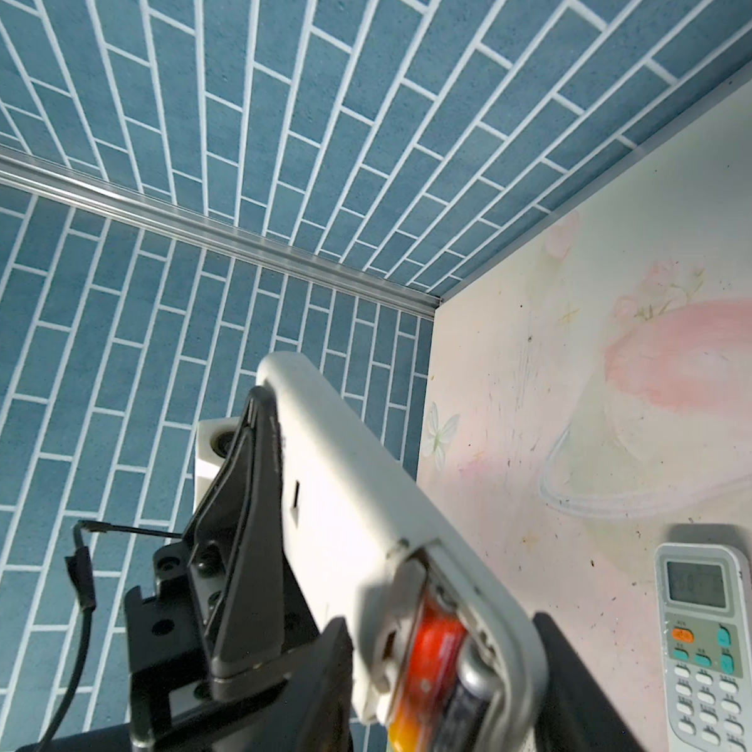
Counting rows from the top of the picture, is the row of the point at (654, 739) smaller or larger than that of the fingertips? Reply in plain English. The row number is larger for the point at (654, 739).
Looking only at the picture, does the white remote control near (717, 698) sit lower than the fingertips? Yes.
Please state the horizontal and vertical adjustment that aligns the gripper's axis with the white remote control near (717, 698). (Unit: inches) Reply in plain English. The alignment correction needed for the white remote control in the tool frame is 6.4 inches right and 6.5 inches down.
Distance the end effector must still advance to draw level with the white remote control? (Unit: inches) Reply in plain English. Looking down the gripper's axis, the fingertips are behind the white remote control by 3.1 inches.
